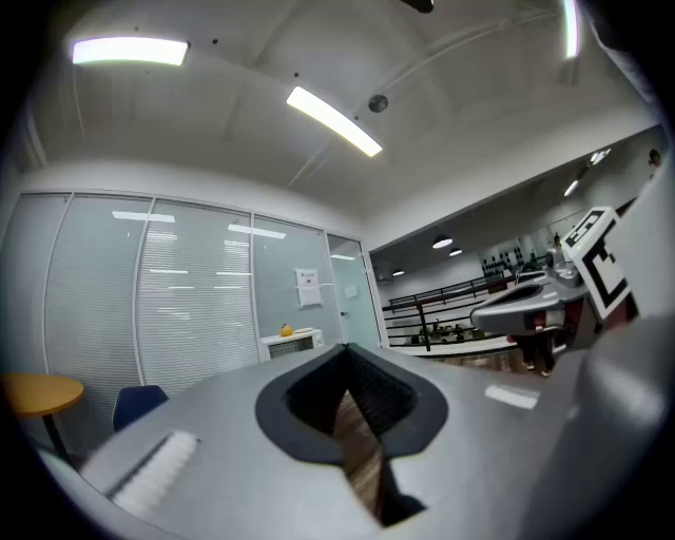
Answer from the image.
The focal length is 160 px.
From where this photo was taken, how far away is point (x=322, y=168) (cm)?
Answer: Looks like 258.0 cm.
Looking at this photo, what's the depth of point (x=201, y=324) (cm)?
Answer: It's 104.8 cm away.
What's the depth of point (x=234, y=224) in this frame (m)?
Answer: The camera is 1.499 m from point (x=234, y=224).
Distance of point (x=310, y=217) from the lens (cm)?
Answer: About 229.9 cm from the camera.
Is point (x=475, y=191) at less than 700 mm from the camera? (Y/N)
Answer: N
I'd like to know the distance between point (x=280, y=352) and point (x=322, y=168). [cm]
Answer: Estimated: 287.5 cm.
